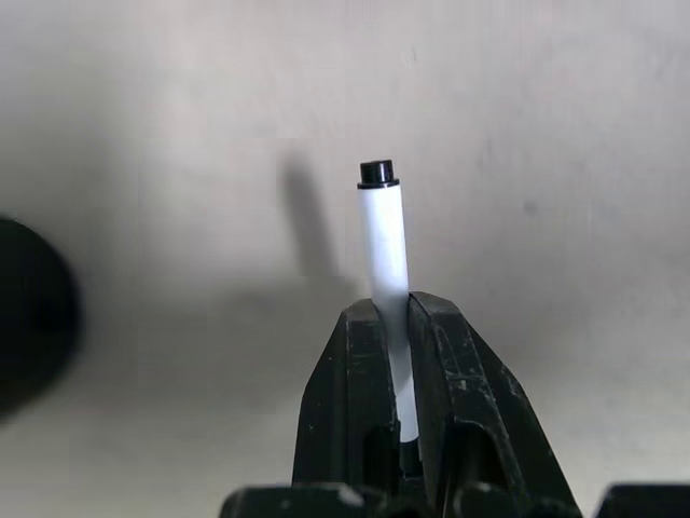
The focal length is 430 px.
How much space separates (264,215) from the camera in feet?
0.390

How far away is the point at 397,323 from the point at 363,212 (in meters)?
0.026

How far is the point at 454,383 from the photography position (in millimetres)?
66

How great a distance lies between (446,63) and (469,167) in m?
0.030

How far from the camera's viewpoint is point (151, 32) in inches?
4.41

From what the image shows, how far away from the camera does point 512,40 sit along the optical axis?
11.9cm

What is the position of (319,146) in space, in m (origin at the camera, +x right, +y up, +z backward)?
(-0.007, 0.032, -0.118)

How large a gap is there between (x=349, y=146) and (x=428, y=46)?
35mm

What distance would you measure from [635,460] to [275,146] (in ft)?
0.491

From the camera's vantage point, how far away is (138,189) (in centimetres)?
11.5

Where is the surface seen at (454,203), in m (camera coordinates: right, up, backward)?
(0.031, 0.017, -0.123)

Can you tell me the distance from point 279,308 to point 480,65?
0.089m

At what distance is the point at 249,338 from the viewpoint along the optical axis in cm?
12.1

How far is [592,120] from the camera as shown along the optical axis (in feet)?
0.407

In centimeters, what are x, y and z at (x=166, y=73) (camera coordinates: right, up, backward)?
(-4.8, 5.0, -11.3)

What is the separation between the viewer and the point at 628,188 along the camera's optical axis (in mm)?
127

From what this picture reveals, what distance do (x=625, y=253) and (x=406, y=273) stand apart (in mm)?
78

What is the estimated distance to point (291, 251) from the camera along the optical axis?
0.395 ft
